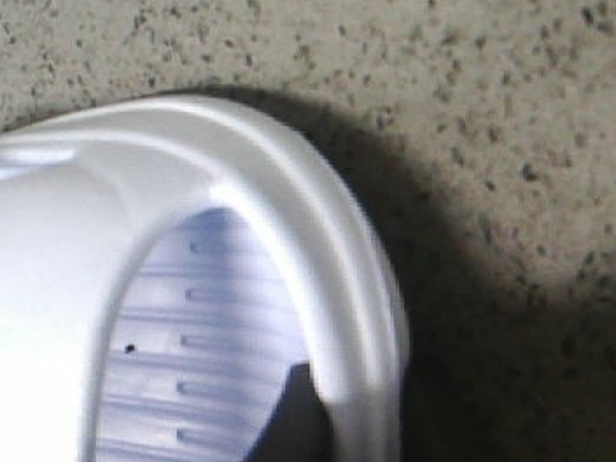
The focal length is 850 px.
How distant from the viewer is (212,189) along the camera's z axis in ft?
0.413

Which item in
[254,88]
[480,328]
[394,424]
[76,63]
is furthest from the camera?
[76,63]

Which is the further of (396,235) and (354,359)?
(396,235)

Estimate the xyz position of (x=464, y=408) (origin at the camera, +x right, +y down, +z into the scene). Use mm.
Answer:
(18, 20, 99)

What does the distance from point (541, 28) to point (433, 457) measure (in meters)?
0.061

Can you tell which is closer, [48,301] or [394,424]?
[394,424]

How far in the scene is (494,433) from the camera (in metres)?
0.124

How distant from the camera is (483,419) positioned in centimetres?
12.5

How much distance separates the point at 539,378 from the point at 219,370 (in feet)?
0.194

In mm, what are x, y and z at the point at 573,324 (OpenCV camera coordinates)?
(36, 13, 114)

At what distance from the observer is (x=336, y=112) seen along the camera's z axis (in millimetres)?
141

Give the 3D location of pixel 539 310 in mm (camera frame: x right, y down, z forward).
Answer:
(32, 11, 118)

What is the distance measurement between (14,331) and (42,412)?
0.014 meters

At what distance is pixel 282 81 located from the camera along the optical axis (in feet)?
0.490

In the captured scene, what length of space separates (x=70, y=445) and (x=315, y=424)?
1.65 inches

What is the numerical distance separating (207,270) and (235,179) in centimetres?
3.1

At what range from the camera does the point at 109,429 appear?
0.549 ft

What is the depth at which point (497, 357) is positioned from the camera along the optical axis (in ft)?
0.402

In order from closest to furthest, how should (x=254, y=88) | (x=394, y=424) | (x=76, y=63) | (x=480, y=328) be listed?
1. (x=394, y=424)
2. (x=480, y=328)
3. (x=254, y=88)
4. (x=76, y=63)

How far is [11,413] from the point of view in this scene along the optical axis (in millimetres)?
127

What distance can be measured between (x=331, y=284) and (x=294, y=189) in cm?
1.7

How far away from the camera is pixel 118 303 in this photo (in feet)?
0.412
